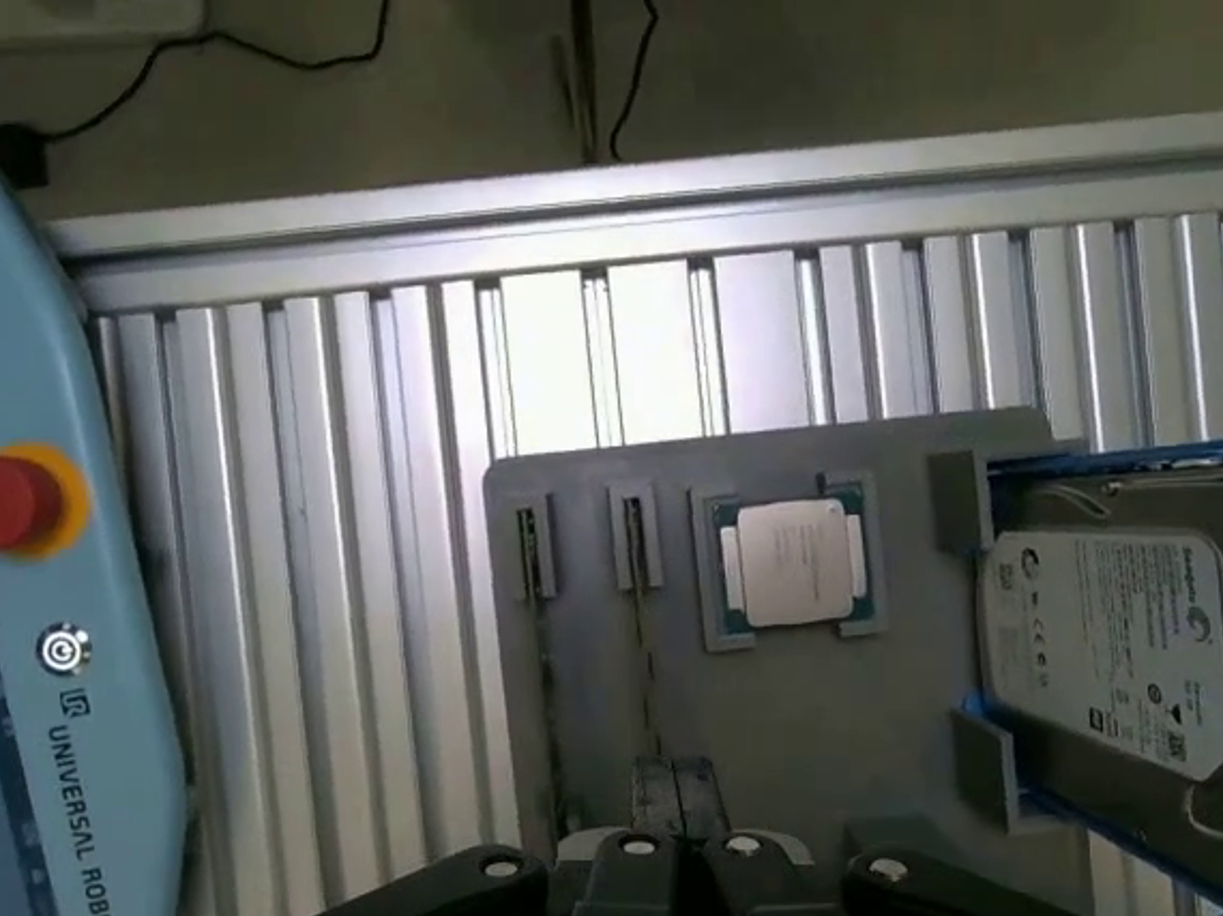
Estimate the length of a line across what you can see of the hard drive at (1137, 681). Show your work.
Physical size ≈ 10.2 cm
Edge pixels: (1137, 468), (1137, 848)
Size in the image = 848 − 468 = 380 px
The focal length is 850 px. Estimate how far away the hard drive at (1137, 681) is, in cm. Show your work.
Depth = focal length × physical size / size in the image = 850 × 10.2 / 380 = 22.8 cm
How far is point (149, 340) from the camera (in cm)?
31.3
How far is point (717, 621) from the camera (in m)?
0.30
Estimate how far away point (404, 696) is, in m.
0.31
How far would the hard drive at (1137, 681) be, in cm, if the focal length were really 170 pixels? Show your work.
Depth = focal length × physical size / size in the image = 170 × 10.2 / 380 = 4.6 cm
